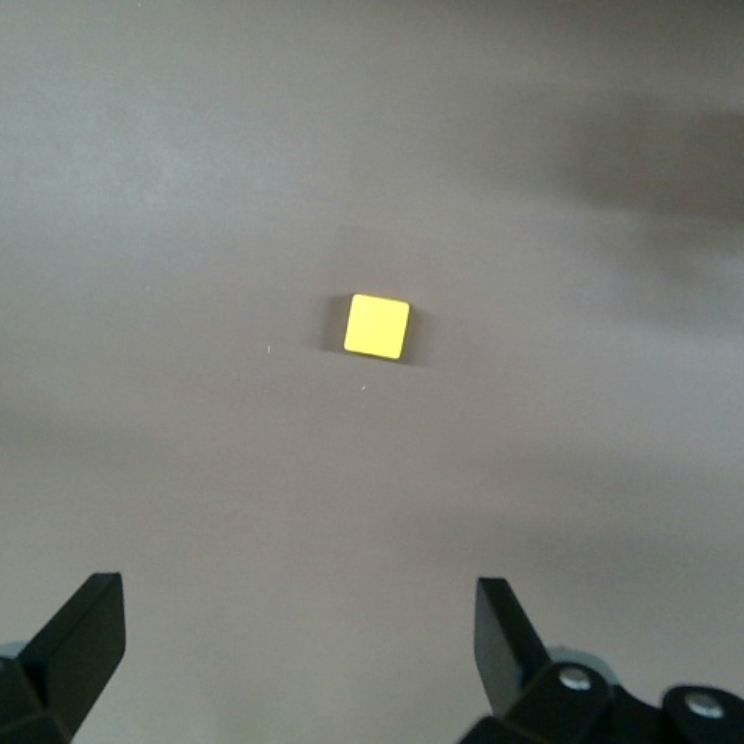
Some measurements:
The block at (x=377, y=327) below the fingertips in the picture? No.
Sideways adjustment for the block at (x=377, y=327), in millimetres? About 42mm to the right, I think.
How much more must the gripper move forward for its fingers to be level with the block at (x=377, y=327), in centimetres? About 36.7cm.
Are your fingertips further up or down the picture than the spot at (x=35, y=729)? In the picture, the fingertips appear further up.
